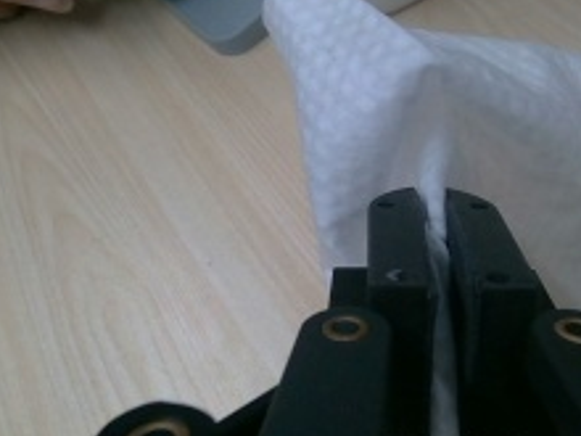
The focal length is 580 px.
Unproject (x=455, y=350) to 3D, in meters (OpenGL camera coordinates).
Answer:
(0.024, -0.019, -0.082)

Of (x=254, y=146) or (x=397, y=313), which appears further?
(x=254, y=146)

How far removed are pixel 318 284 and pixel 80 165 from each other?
0.125 m

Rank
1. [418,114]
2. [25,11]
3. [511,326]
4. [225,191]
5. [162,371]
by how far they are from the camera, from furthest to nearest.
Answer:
[25,11] > [225,191] > [162,371] > [418,114] > [511,326]

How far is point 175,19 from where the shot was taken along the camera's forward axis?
28.6 centimetres

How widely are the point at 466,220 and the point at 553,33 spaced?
16.1 centimetres

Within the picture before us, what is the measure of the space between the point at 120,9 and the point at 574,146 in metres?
0.248

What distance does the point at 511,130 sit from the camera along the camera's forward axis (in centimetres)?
12.3

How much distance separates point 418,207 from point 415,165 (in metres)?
0.025

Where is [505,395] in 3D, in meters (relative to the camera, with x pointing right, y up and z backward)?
(0.029, -0.024, -0.075)

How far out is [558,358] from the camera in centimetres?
6.2

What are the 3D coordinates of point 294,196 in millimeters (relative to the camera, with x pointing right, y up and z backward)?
(2, 8, -218)

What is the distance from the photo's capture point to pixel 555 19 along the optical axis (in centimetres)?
21.5

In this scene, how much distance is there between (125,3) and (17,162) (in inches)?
3.83

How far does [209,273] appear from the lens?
0.707ft

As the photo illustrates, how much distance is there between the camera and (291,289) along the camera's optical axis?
202 millimetres

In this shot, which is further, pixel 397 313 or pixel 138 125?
pixel 138 125

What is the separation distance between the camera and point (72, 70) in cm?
29.2

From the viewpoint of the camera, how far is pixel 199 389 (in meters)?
0.197

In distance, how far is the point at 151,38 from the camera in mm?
284

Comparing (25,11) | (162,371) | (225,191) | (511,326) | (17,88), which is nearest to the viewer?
(511,326)

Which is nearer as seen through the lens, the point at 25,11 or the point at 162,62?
the point at 162,62

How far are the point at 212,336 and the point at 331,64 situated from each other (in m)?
0.118
